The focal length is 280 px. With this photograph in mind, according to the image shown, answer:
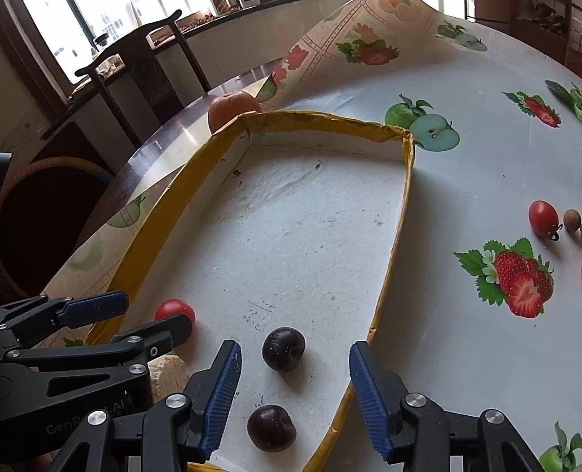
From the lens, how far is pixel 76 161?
0.896m

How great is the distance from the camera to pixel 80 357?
0.081 meters

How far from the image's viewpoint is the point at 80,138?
87.3 centimetres

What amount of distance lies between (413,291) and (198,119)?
0.512 metres

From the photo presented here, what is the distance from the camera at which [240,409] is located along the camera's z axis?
15.2 centimetres

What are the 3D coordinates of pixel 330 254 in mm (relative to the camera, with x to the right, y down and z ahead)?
(30, 14, 210)

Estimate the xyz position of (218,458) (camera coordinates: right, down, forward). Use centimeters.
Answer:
(-4.7, 13.7, 13.0)

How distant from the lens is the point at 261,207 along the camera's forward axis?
25.7cm

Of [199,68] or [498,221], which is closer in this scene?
[498,221]

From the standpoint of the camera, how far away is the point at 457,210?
21.2 centimetres

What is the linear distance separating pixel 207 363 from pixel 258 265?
0.086 meters

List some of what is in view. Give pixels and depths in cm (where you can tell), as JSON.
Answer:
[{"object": "brown nut", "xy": [572, 221]}, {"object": "small tomato", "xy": [543, 218]}, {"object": "fruit-printed cloth", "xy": [490, 349], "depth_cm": 14.1}]

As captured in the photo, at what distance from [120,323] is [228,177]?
0.592 feet

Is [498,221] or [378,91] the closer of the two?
[498,221]

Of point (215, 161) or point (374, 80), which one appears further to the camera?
point (374, 80)

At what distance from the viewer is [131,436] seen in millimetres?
54

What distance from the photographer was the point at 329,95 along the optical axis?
34.7 centimetres

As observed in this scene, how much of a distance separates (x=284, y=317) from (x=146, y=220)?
14.1 centimetres
